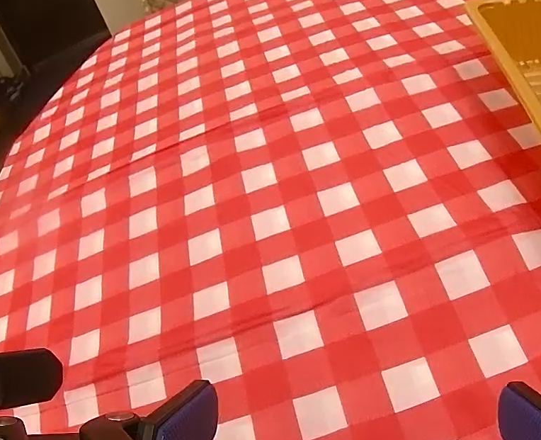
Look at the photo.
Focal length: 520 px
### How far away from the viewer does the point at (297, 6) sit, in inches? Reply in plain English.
As far as I can tell, the point at (297, 6) is 26.9 inches from the camera.

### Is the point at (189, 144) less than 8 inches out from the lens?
No

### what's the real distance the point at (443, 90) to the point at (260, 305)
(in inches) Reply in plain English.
The real-world distance between the point at (443, 90) and the point at (260, 305) is approximately 10.4 inches.

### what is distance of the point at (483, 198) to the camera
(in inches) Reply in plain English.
The point at (483, 198) has a depth from the camera of 14.1 inches.

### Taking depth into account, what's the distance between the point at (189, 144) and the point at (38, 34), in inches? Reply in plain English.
The point at (189, 144) and the point at (38, 34) sit about 121.4 inches from each other.

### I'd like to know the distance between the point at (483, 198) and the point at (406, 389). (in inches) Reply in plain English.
The vector from the point at (483, 198) to the point at (406, 389) has a length of 6.1 inches.

